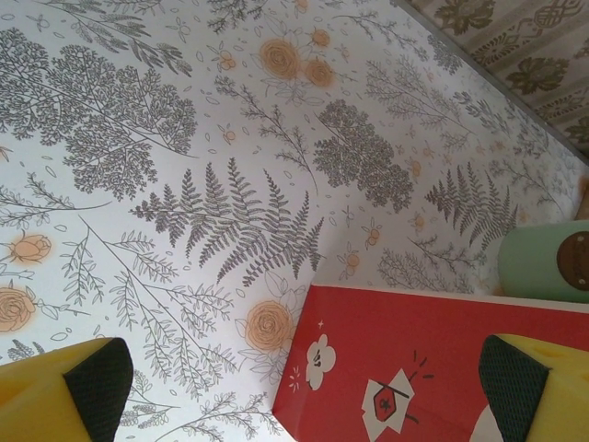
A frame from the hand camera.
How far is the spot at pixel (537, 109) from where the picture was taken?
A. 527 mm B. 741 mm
A
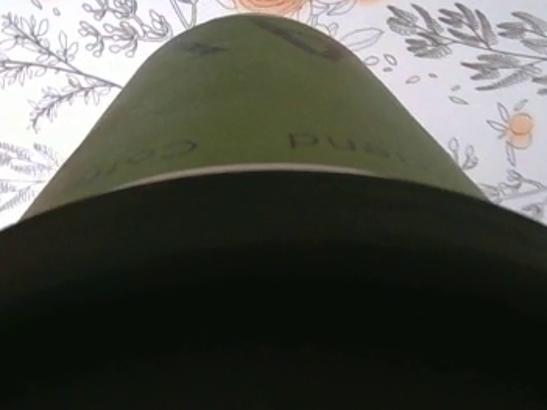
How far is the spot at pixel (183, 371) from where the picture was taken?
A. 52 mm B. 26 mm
A
